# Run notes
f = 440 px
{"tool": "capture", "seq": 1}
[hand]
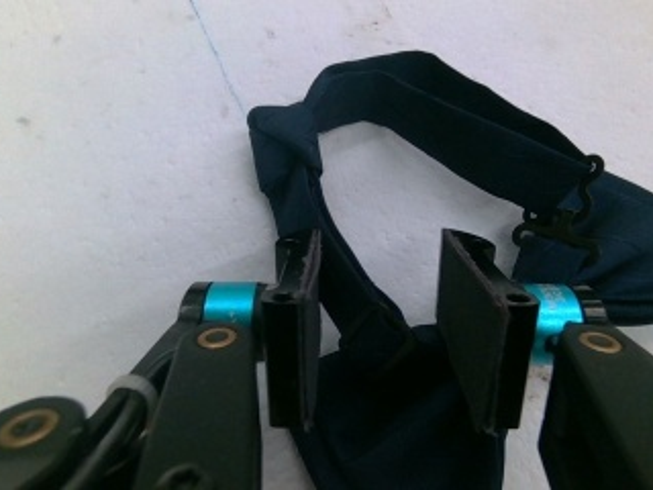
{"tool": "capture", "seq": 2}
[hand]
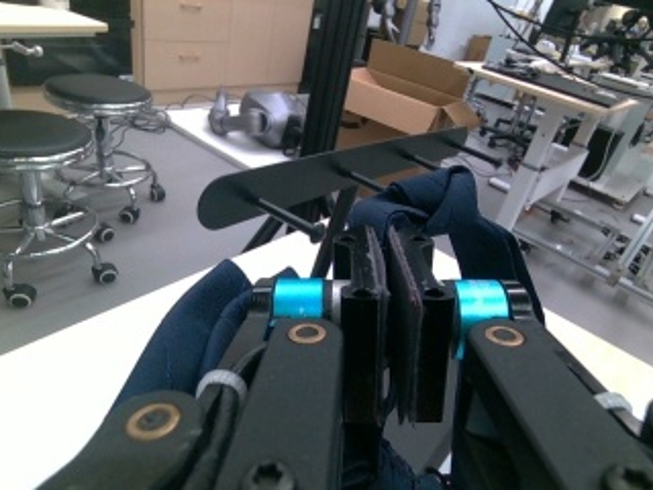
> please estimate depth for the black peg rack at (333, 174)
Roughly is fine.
~23 cm
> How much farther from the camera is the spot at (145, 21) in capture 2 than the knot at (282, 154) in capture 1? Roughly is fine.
233 cm
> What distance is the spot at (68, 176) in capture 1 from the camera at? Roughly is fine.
~13 cm
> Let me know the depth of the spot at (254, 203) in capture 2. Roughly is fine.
~19 cm
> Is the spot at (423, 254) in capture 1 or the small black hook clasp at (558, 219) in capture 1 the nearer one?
The small black hook clasp at (558, 219) in capture 1
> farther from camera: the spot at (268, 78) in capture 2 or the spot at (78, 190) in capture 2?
The spot at (268, 78) in capture 2
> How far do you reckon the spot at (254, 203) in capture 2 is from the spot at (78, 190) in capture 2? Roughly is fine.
~168 cm
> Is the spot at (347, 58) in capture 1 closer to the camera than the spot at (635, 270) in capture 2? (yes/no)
Yes
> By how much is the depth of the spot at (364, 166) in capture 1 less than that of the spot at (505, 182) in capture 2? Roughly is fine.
263 cm
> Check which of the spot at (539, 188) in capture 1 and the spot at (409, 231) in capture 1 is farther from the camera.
The spot at (409, 231) in capture 1
